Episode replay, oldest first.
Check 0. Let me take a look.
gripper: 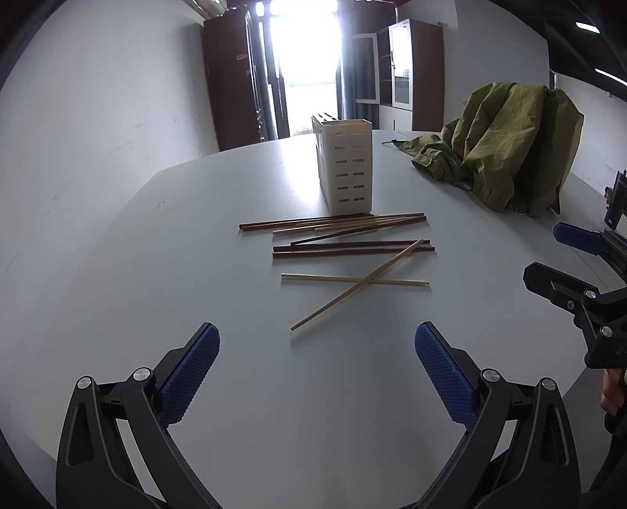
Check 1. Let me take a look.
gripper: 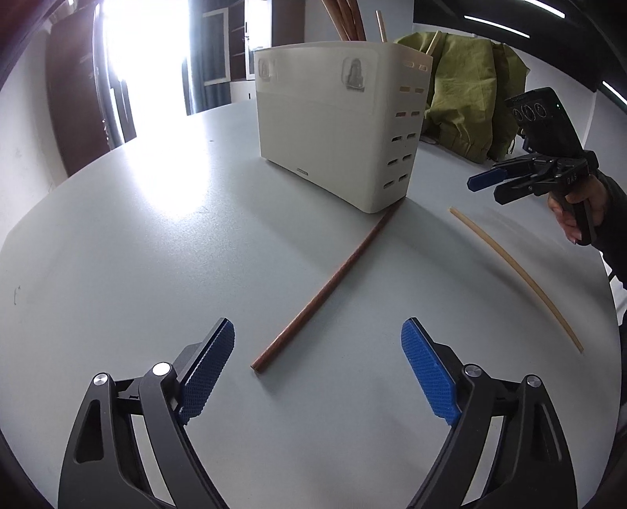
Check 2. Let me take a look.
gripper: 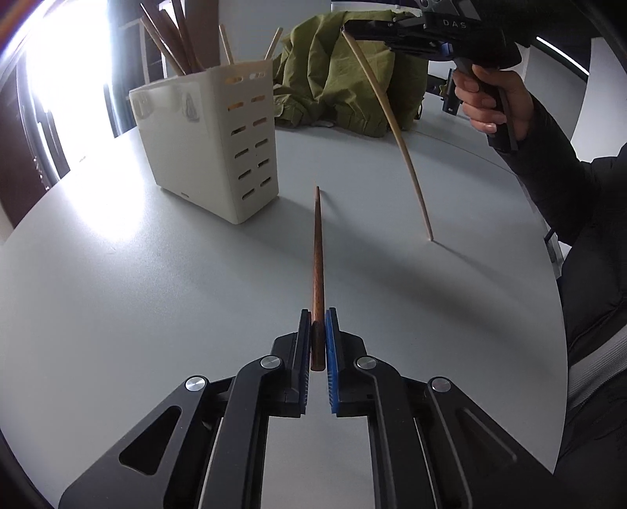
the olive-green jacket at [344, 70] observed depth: 16.1 inches.
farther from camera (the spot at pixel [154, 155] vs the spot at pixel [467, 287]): The spot at pixel [154, 155].
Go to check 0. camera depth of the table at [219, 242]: 15.7 inches.
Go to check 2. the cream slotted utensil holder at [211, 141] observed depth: 7.0 inches.
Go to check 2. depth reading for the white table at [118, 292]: 7.1 inches.
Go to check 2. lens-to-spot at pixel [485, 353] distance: 6.1 inches.
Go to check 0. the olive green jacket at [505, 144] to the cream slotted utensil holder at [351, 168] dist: 15.4 inches.
